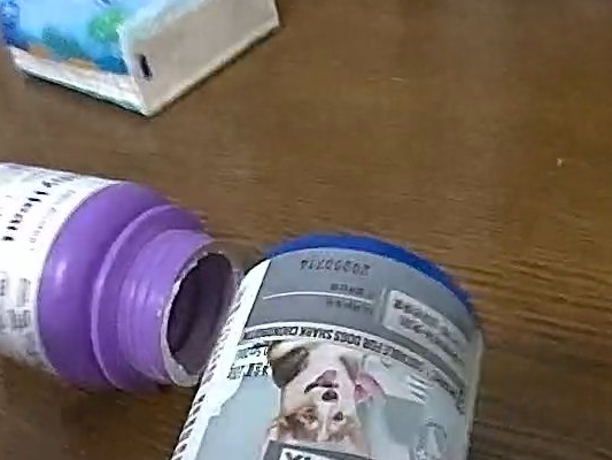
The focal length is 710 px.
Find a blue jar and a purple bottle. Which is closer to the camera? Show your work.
Blue jar: pixel (333, 404), depth ~ 13.1 cm
Purple bottle: pixel (98, 284), depth ~ 18.0 cm
Compare the depths: 13.1 < 18.0
Closer to the camera: blue jar
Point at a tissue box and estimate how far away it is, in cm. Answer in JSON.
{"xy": [130, 35], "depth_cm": 30.1}
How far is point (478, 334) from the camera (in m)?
0.16
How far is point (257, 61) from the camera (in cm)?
35.2
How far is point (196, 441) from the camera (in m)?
0.14
